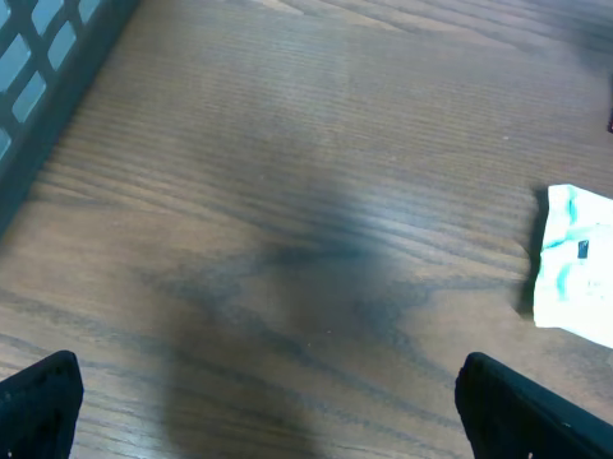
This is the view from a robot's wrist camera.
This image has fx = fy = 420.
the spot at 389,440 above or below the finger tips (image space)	below
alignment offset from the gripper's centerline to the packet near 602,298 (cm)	right: 17.0, down: 5.0
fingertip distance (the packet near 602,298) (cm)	20.4
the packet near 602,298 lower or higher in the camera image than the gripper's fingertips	higher
